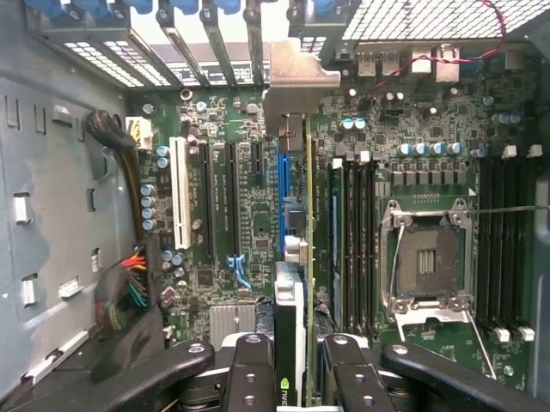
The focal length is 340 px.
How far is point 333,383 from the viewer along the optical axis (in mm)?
86

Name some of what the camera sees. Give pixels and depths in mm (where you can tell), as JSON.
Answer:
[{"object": "gpu", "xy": [290, 309], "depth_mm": 124}, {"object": "bent silver bracket", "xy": [296, 86]}, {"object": "motherboard", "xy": [223, 223], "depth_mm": 274}]

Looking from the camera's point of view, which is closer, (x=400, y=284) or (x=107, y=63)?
(x=107, y=63)

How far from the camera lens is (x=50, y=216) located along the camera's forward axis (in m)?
0.172

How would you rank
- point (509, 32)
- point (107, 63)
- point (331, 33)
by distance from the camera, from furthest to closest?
point (509, 32), point (107, 63), point (331, 33)

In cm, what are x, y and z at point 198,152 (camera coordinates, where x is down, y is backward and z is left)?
(-4.5, -26.4, 5.9)

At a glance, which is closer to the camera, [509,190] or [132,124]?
[132,124]

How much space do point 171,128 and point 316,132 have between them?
0.377ft

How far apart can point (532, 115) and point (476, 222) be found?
9.6 centimetres

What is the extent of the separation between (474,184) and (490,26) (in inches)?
4.63

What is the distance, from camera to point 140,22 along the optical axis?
0.158m

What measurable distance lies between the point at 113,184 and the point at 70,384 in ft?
0.439

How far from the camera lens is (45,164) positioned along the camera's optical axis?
170 millimetres

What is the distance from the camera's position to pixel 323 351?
106 millimetres

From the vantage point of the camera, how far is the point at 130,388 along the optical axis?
79 mm

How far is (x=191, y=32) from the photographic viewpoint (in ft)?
0.544

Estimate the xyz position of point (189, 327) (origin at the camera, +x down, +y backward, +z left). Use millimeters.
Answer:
(98, -280, 71)

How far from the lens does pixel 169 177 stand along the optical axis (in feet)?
0.881
